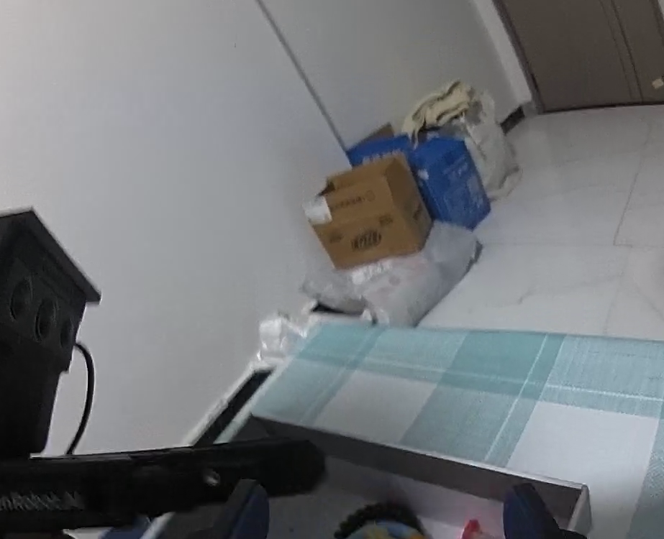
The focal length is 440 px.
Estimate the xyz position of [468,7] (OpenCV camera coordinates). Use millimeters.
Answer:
(627, -1402, 1936)

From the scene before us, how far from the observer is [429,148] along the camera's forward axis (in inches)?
51.68

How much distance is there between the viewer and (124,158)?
0.94 meters

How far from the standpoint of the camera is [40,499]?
82mm

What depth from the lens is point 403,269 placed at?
3.549 feet

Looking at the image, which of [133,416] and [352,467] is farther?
[133,416]

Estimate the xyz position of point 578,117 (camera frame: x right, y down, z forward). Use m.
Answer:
(1.178, -0.837, 1.906)

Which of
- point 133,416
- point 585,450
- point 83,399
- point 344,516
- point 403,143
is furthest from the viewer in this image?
point 403,143

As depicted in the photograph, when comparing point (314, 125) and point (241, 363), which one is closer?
point (241, 363)

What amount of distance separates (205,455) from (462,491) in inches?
3.88

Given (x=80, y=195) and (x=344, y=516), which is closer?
(x=344, y=516)

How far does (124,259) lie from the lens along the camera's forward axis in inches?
37.02

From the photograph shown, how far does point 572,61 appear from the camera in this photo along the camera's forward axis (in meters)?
1.89

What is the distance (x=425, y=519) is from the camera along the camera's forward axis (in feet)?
0.60

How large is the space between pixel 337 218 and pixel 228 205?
0.930ft

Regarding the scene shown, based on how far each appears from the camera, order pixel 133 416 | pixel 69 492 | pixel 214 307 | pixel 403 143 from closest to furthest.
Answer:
pixel 69 492
pixel 133 416
pixel 214 307
pixel 403 143

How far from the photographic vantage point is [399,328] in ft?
1.12

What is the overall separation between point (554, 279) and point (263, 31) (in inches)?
41.71

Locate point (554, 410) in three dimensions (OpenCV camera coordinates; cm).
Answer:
(11.7, 7.1, 20.4)

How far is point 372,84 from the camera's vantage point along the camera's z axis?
147.2 centimetres

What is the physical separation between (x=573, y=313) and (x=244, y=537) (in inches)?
36.19

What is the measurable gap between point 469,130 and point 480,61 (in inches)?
36.82

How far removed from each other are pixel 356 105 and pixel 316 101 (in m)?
0.17
